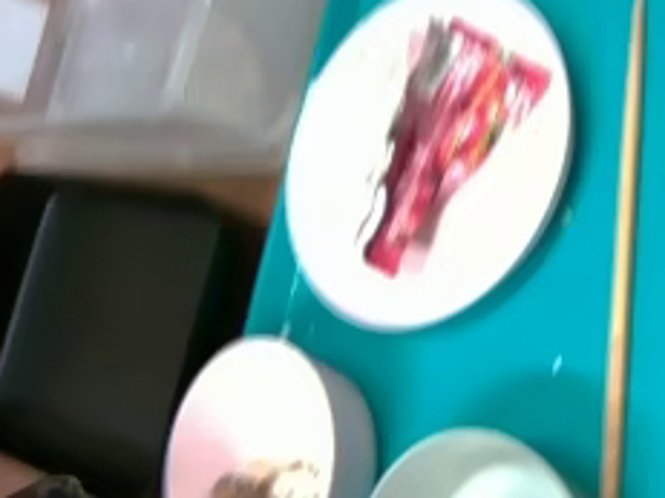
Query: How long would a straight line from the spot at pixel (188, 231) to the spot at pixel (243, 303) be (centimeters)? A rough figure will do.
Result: 9 centimeters
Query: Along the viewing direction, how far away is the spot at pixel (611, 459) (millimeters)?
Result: 391 millimeters
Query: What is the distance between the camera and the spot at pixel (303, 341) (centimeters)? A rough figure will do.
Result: 54 centimeters
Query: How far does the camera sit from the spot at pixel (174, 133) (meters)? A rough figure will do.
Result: 0.57 meters
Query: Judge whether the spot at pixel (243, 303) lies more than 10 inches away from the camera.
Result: Yes
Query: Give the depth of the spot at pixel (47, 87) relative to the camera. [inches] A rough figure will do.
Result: 31 inches
